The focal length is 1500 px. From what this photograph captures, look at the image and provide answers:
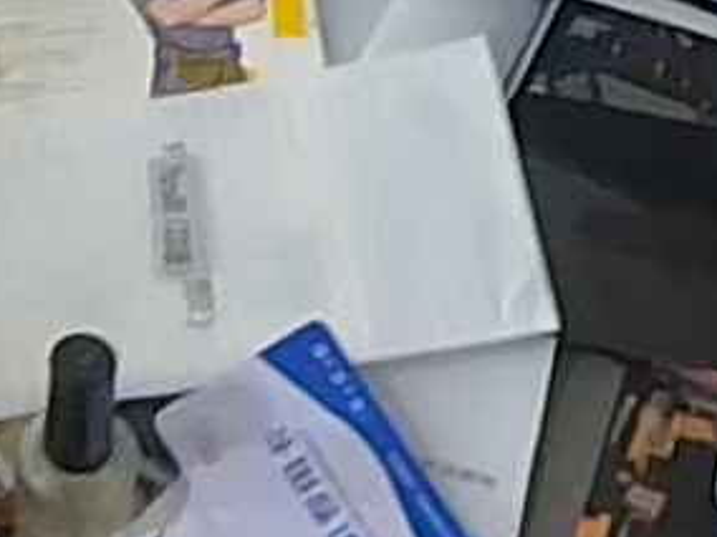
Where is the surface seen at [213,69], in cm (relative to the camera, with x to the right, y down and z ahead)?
(-4.1, -5.8, 43.4)

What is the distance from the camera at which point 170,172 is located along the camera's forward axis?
419 mm

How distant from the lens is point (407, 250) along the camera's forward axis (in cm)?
41.9

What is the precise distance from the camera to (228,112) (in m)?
0.428

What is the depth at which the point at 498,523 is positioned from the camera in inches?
15.95

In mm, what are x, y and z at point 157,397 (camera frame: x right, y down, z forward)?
(-53, 35, 403)

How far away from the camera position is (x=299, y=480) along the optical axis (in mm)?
399

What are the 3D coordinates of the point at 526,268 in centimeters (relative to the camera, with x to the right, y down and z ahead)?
(4.3, -0.1, 41.8)

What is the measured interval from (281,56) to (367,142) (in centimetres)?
3.7

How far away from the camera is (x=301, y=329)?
1.348 ft

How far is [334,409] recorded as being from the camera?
1.329ft

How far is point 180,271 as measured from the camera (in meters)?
0.413

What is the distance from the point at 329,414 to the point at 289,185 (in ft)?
0.213

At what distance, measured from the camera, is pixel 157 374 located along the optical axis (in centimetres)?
40.4
